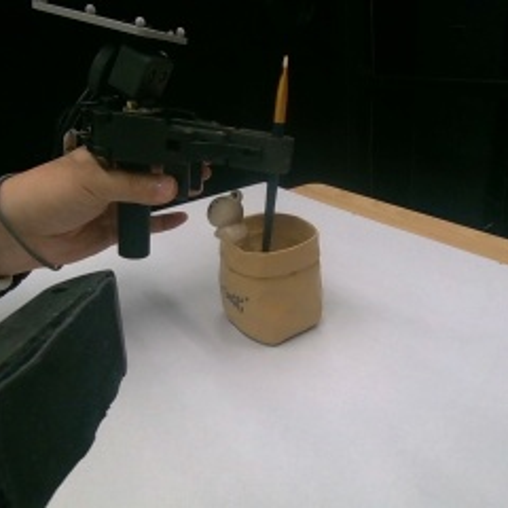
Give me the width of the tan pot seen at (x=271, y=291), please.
Side to side, the width of the tan pot seen at (x=271, y=291) is about 7.3 cm.
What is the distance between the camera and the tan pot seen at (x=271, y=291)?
The estimated depth of the tan pot seen at (x=271, y=291) from the camera is 32.1 cm.
